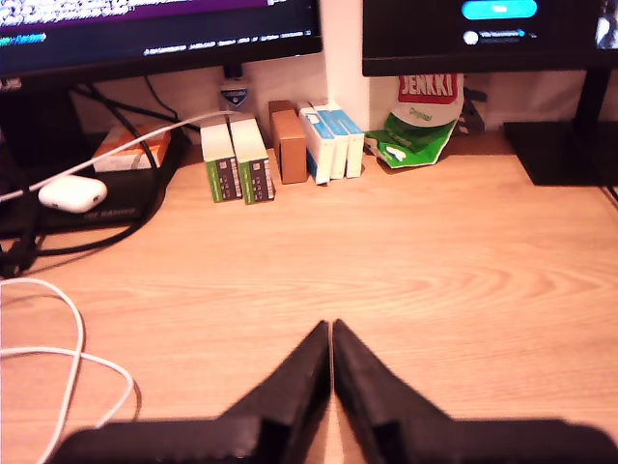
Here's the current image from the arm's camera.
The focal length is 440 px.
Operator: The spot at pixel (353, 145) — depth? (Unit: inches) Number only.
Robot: 18.9
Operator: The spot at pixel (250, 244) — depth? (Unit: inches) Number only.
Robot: 15.7
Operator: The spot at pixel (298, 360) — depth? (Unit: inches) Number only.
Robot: 4.1
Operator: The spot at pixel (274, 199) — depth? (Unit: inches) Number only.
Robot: 18.4
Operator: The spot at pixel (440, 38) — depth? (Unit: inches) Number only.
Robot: 16.9
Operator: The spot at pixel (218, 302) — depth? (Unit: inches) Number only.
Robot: 13.1
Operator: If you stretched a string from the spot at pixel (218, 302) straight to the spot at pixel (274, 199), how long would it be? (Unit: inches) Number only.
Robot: 6.5
